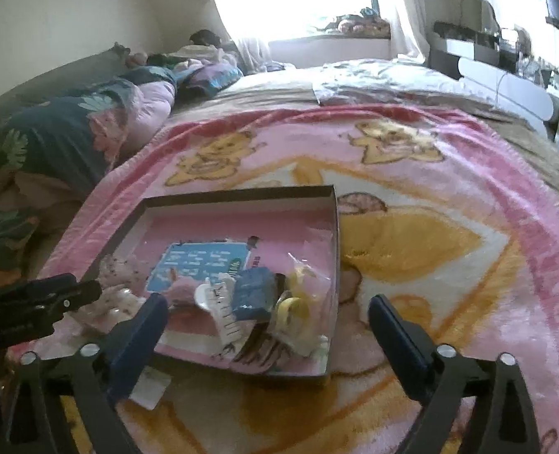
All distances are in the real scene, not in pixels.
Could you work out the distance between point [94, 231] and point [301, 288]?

434 millimeters.

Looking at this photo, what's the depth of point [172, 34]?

2018 millimeters.

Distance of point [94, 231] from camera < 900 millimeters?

Yes.

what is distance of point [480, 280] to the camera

202 millimeters.

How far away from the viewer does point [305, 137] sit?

513 millimeters.

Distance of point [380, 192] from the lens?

339 millimeters.

